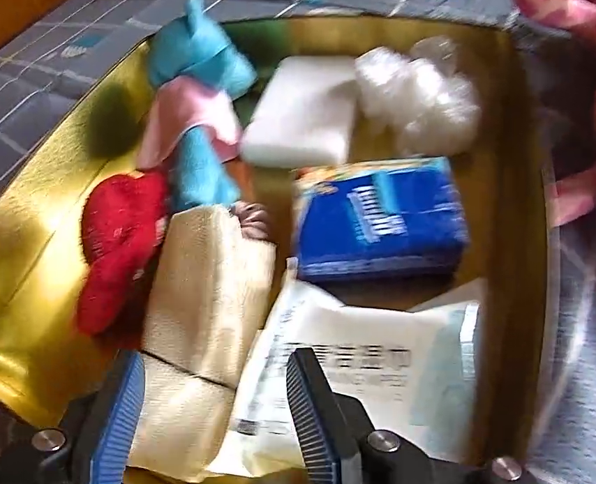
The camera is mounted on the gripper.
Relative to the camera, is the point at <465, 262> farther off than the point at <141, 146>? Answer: No
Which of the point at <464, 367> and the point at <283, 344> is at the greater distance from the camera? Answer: point at <283, 344>
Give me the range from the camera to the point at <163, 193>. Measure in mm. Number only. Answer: 214
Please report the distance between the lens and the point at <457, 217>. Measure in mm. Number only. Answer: 173
